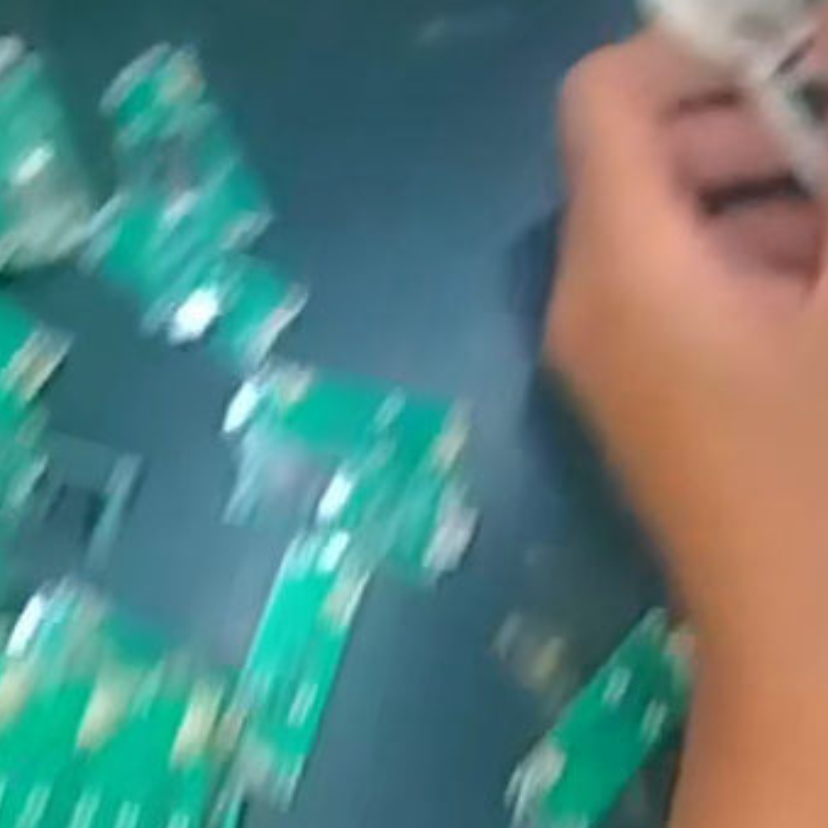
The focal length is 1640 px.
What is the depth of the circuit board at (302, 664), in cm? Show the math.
Edge pixels: (341, 531), (252, 790)
Actual span ≈ 5.9 cm
Span in pixels = √((341 − 252)² + (790 − 531)²) = 274 px
Depth = focal length × actual span / span in pixels = 1640 × 5.9 / 274 = 35.3 cm
